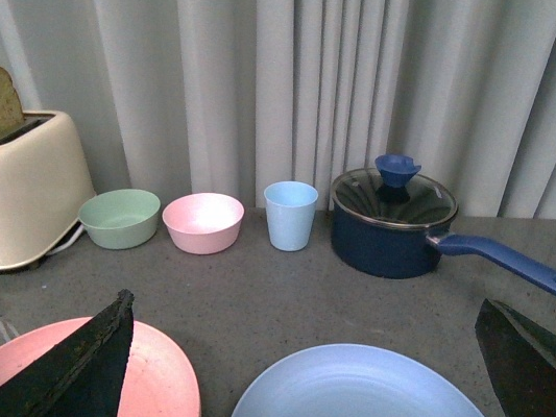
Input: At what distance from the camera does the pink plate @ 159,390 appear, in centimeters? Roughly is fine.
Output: Approximately 37cm.
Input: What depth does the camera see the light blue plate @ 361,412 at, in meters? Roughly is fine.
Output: The light blue plate @ 361,412 sits about 0.37m away.
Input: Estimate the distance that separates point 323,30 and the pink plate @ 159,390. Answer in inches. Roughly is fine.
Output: approx 19in
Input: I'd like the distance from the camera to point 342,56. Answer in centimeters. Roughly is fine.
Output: Depth: 57cm.
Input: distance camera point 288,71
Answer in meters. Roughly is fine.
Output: Roughly 0.59m from the viewpoint.
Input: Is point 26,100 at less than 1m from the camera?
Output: yes
